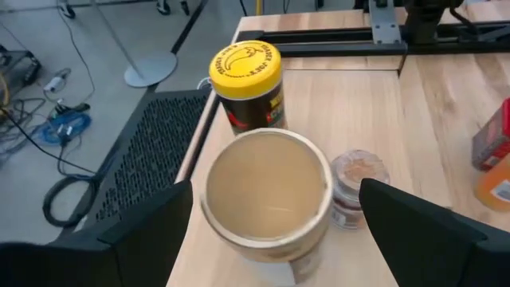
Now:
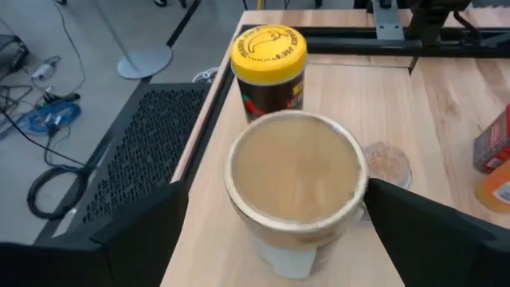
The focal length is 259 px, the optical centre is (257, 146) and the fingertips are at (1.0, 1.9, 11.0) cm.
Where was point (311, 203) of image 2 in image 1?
[279, 221]
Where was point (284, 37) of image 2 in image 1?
[260, 52]
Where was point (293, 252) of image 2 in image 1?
[269, 265]
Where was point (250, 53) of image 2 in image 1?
[227, 70]
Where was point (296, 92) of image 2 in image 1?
[274, 105]
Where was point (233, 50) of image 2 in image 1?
[212, 68]
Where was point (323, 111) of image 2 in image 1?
[312, 116]
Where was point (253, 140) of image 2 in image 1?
[226, 161]
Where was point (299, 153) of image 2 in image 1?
[270, 172]
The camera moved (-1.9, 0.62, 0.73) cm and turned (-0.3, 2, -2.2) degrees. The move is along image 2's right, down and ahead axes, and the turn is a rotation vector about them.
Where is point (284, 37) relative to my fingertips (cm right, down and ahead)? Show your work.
Match in image 1: (260, 52)
Lens distortion: small
Without the rotation = (260, 52) rotated by (0.3, -2, 2.2) degrees = (255, 50)
Shift in x = 255 - 284 = -29 px
Pixels from centre = 255 - 257 = -2 px
Depth = (focal length × move right - pixels from centre × move ahead) / shift = (259 × (-1.9) - (-2) × 0.73) / (-29) = (-492.1 - (-1.46)) / (-29) = -490.64 / (-29) = 16.9 cm
Right of the camera = (x - centre x) × depth / focal length = (284 - 257) × 16.9 / 259 = 1.8 cm
Down from the camera = (y - centre y) × depth / focal length = (37 - 146) × 16.9 / 259 = -7.1 cm
From the fingertips = (right, down, depth) - fingertips = (1.8, -7.1, 16.9) - (1.0, 1.9, 11.0) = (0.8, -9.0, 5.9) cm
Between the fingers? no
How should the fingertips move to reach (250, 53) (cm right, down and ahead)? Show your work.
Match in image 1: (227, 70)
Lens distortion: small
Without the rotation = (227, 70) rotated by (0.3, -2, 2.2) degrees = (221, 67)
Shift in x = 221 - 250 = -29 px
Pixels from centre = 221 - 257 = -36 px
Depth = (focal length × move right - pixels from centre × move ahead) / shift = (259 × (-1.9) - (-36) × 0.73) / (-29) = (-492.1 - (-26.28)) / (-29) = -465.82 / (-29) = 16.1 cm
Right of the camera = (x - centre x) × depth / focal length = (250 - 257) × 16.1 / 259 = -0.4 cm
Down from the camera = (y - centre y) × depth / focal length = (53 - 146) × 16.1 / 259 = -5.8 cm
From the fingertips = (right, down, depth) - fingertips = (-0.4, -5.8, 16.1) - (1.0, 1.9, 11.0) = (-1.4, -7.7, 5.1) cm
Between the fingers? no
